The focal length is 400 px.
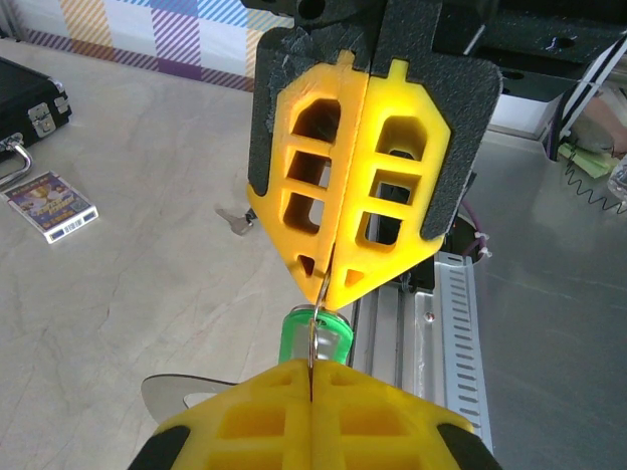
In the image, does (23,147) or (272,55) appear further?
(23,147)

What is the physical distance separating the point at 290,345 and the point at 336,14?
87 millimetres

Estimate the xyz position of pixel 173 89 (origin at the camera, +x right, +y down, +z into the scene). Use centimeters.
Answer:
(-23.6, -24.4, 65.6)

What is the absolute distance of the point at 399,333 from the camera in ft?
1.347

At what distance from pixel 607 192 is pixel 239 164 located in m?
0.576

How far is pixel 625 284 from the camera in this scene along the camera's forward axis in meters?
0.502

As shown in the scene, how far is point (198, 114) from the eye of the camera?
0.618 meters

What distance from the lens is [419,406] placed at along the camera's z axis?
7.0cm

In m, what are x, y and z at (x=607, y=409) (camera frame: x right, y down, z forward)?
(0.289, 0.171, 0.388)

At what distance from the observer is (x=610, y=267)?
20.44 inches

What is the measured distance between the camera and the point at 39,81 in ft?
1.644

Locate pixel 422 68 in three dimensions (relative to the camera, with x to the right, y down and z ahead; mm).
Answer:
(22, -33, 78)

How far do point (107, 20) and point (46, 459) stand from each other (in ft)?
2.389

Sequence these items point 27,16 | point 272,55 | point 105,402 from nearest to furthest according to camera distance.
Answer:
point 272,55, point 105,402, point 27,16

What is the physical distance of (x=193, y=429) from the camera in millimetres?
63

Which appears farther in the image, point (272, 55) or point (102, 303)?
point (102, 303)

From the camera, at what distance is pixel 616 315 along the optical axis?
46.8 cm

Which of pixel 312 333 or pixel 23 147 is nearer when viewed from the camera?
pixel 312 333

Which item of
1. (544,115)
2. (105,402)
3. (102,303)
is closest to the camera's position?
(105,402)

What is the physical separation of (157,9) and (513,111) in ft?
2.154

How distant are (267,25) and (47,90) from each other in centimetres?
36.2

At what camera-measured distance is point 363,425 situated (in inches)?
2.91
